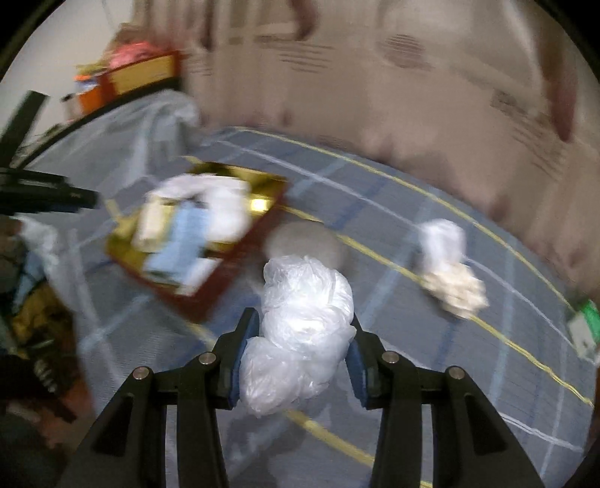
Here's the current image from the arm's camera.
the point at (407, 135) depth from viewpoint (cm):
39
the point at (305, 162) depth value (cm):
46
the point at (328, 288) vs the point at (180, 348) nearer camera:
point at (328, 288)
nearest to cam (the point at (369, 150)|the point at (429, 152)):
point at (429, 152)
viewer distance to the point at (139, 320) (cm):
21
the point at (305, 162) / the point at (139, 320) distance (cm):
42
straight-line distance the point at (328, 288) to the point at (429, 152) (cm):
44
